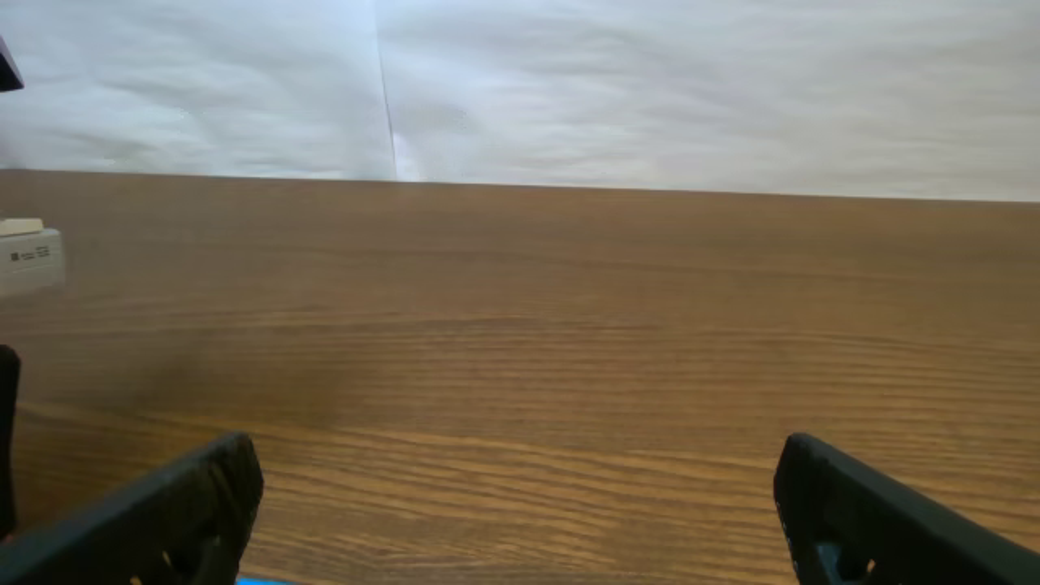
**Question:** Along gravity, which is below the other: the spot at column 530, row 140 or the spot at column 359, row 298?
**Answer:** The spot at column 359, row 298

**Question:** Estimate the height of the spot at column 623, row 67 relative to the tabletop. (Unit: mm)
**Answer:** 135 millimetres

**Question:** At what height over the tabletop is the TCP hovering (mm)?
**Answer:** 172 millimetres

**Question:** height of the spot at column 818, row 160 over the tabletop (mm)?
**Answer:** 44 millimetres

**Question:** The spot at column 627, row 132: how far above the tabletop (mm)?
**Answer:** 68 millimetres

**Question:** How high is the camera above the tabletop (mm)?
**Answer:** 254 millimetres

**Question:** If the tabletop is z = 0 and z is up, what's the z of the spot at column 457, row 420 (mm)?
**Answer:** 0 millimetres

